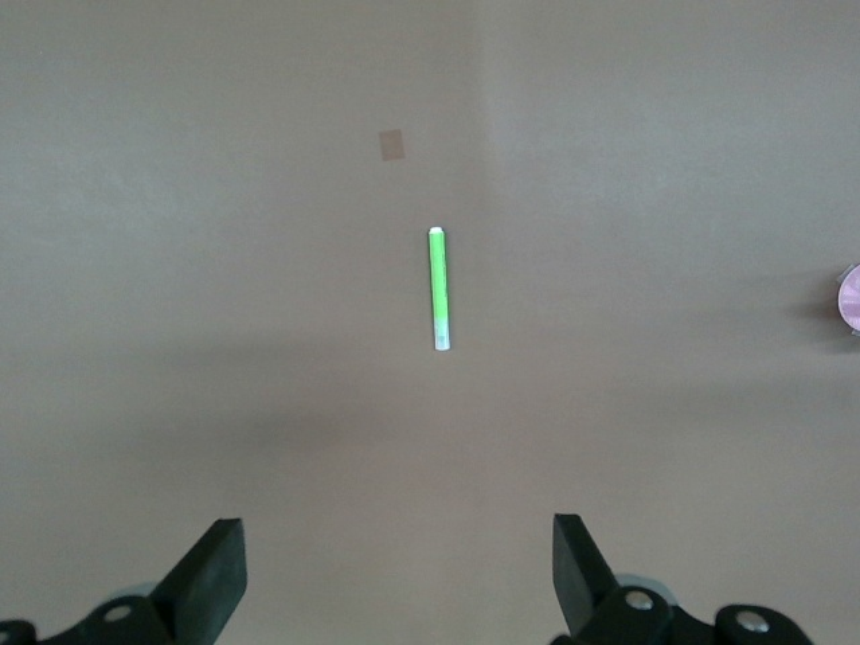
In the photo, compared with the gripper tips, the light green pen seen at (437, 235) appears higher.
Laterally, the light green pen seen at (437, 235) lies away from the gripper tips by 0.013 metres to the right.
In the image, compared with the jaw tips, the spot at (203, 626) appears lower.
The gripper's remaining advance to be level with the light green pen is 0.402 metres.
